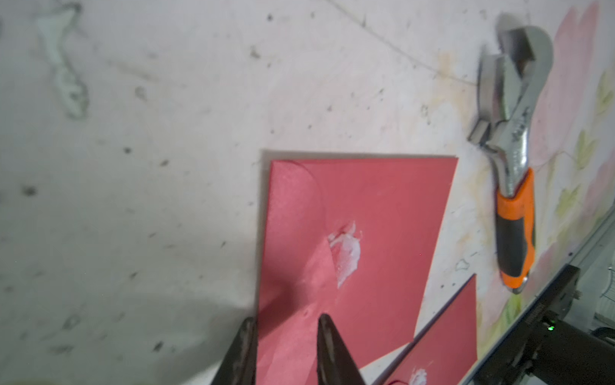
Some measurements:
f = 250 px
Prompt: Depth reading at the spot at pixel [398, 368] in meters?
Response: 0.166 metres

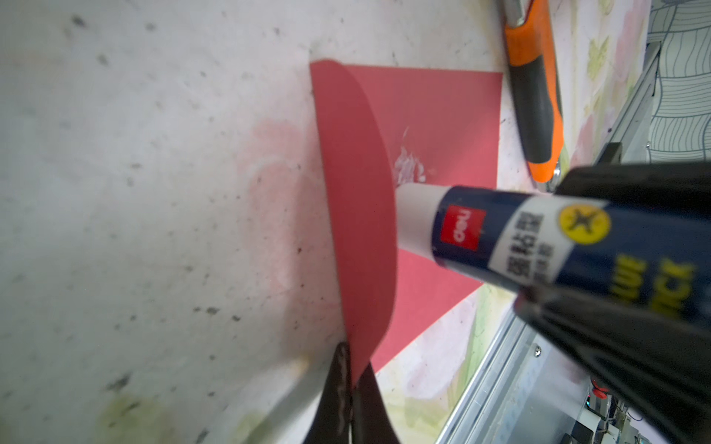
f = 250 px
Prompt: Depth reading at the spot at pixel [377, 47] in meters?
Response: 0.082 metres

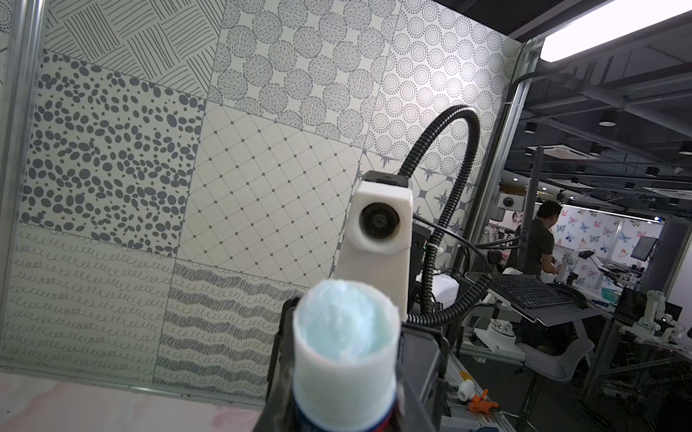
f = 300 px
Prompt: Depth reading at the spot at pixel [85, 240] in meters?
Response: 0.642 metres

